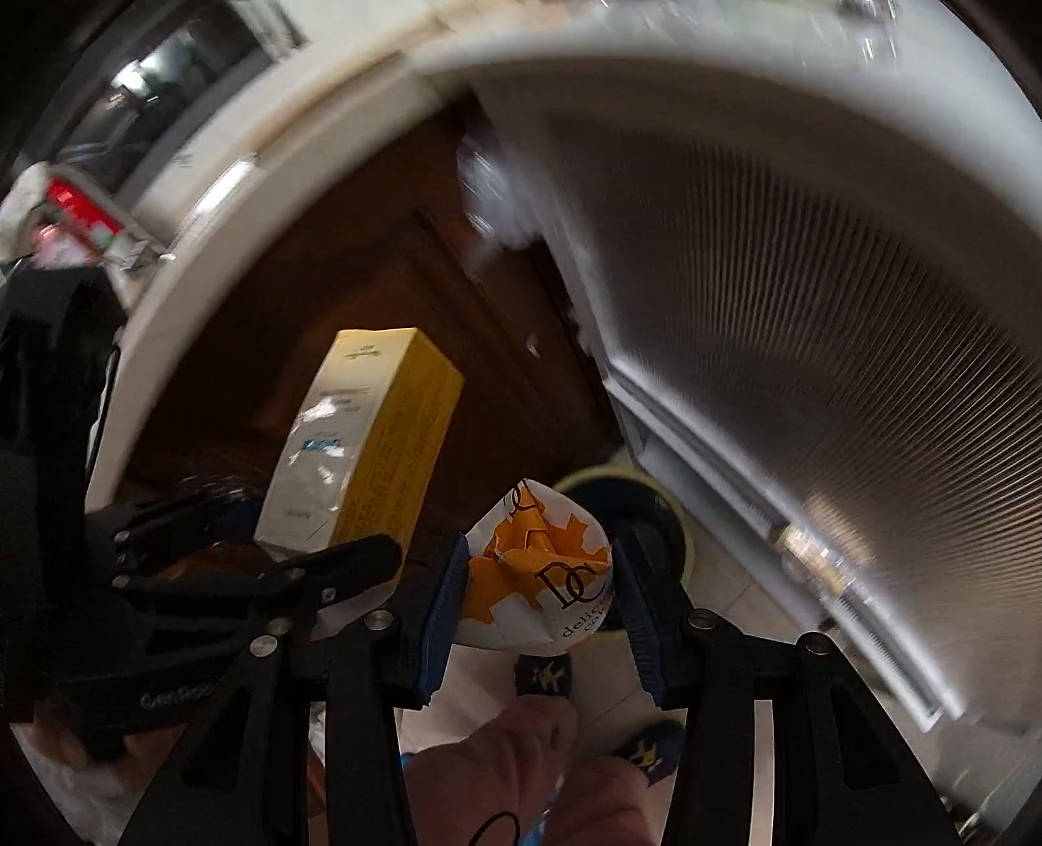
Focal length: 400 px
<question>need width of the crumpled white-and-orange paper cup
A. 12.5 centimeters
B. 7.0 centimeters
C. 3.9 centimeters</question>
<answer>C</answer>
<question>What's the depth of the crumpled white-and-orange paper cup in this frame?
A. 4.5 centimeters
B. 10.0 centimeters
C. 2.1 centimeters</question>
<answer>B</answer>
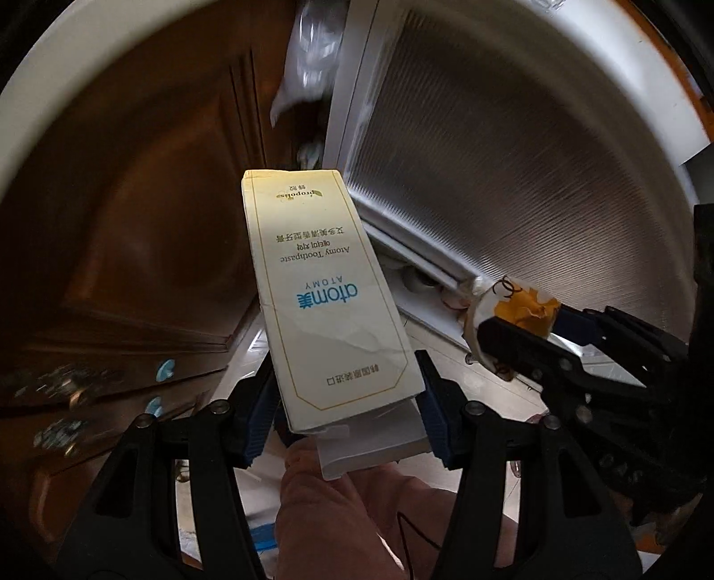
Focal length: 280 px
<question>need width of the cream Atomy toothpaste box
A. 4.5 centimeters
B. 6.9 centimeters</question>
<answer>A</answer>
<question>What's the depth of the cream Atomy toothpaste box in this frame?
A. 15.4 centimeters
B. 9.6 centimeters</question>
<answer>B</answer>
